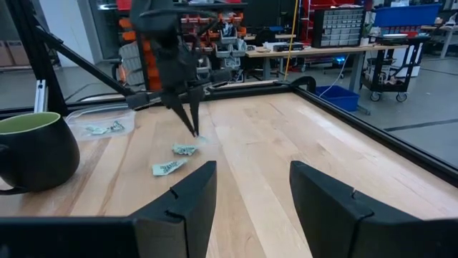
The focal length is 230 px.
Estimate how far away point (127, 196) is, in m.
0.34
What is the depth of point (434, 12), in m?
2.42
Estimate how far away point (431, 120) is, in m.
2.43
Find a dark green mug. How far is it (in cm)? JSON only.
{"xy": [39, 145], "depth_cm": 32.3}
